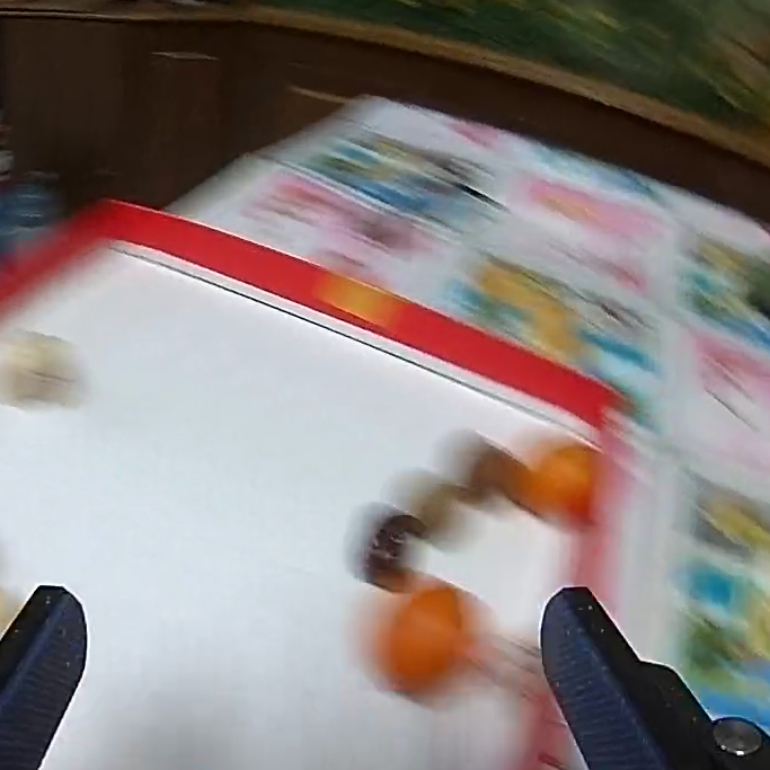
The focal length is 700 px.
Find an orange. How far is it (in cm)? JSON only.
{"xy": [426, 638], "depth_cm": 17.4}
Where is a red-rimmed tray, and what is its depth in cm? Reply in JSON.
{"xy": [142, 238], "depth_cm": 33.9}
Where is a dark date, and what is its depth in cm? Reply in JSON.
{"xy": [392, 548], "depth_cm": 22.2}
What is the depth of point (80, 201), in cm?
151.2
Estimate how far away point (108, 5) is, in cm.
126.2
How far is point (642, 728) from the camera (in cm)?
7.3
